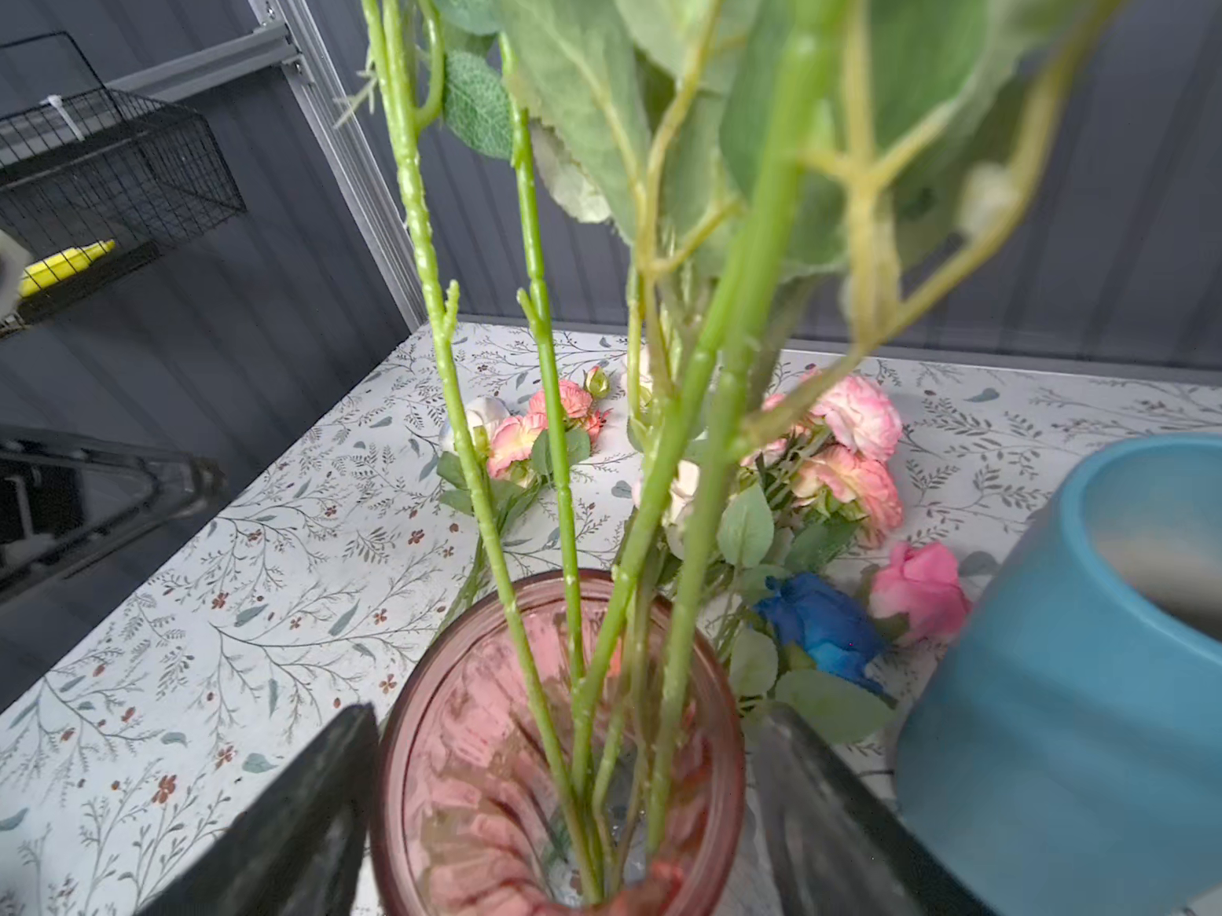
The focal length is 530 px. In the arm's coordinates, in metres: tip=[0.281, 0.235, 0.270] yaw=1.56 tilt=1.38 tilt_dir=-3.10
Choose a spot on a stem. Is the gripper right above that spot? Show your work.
Stem: at (802, 73)
Spot straight below the gripper: (640, 857)
Gap right in the picture ≈ 0.047 m
Gap up in the picture ≈ 0.022 m
Picture right, in the arm's axes = (cos(yaw), sin(yaw)) = (cos(1.56), sin(1.56)) = (0.011, 1.000)
Picture up, in the arm's axes = (-sin(yaw), cos(yaw)) = (-1.000, 0.011)
Move = gap right × picture right + gap up × picture up = 0.047 × (0.011, 1.000) + 0.022 × (-1.000, 0.011) = (-0.021, 0.047) m
New position = tip + move = (0.281, 0.235) + (-0.021, 0.047) = (0.260, 0.282) m
Length of the move = √((-0.021)² + 0.047²) = 0.051 m
Lined up (within 0.02 m)? 0.051 ≥ 0.02, so no
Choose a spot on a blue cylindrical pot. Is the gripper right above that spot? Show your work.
Blue cylindrical pot: at (1127, 744)
Spot straight below the gripper: (640, 857)
Gap right in the picture ≈ 0.128 m
Gap up in the picture ≈ 0.020 m
Picture right, in the arm's axes = (cos(yaw), sin(yaw)) = (cos(1.56), sin(1.56)) = (0.011, 1.000)
Picture up, in the arm's axes = (-sin(yaw), cos(yaw)) = (-1.000, 0.011)
Move = gap right × picture right + gap up × picture up = 0.128 × (0.011, 1.000) + 0.020 × (-1.000, 0.011) = (-0.019, 0.128) m
New position = tip + move = (0.281, 0.235) + (-0.019, 0.128) = (0.262, 0.363) m
Length of the move = √((-0.019)² + 0.128²) = 0.129 m
Lined up (within 0.02 m)? 0.129 ≥ 0.02, so no
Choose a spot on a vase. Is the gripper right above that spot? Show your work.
Vase: at (467, 822)
Spot straight below the gripper: (640, 857)
Gap right in the picture ≈ -0.048 m
Gap up in the picture ≈ 0.010 m
Picture right, in the arm's axes = (cos(yaw), sin(yaw)) = (cos(1.56), sin(1.56)) = (0.011, 1.000)
Picture up, in the arm's axes = (-sin(yaw), cos(yaw)) = (-1.000, 0.011)
Move = gap right × picture right + gap up × picture up = -0.048 × (0.011, 1.000) + 0.010 × (-1.000, 0.011) = (-0.011, -0.048) m
New position = tip + move = (0.281, 0.235) + (-0.011, -0.048) = (0.270, 0.187) m
Length of the move = √((-0.011)² + (-0.048)²) = 0.049 m
Lined up (within 0.02 m)? 0.049 ≥ 0.02, so no
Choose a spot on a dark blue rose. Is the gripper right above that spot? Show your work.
Dark blue rose: at (812, 616)
Spot straight below the gripper: (640, 857)
Gap right in the picture ≈ 0.086 m
Gap up in the picture ≈ 0.131 m
Picture right, in the arm's axes = (cos(yaw), sin(yaw)) = (cos(1.56), sin(1.56)) = (0.011, 1.000)
Picture up, in the arm's axes = (-sin(yaw), cos(yaw)) = (-1.000, 0.011)
Move = gap right × picture right + gap up × picture up = 0.086 × (0.011, 1.000) + 0.131 × (-1.000, 0.011) = (-0.130, 0.087) m
New position = tip + move = (0.281, 0.235) + (-0.130, 0.087) = (0.151, 0.322) m
Length of the move = √((-0.130)² + 0.087²) = 0.156 m
Lined up (within 0.02 m)? 0.156 ≥ 0.02, so no
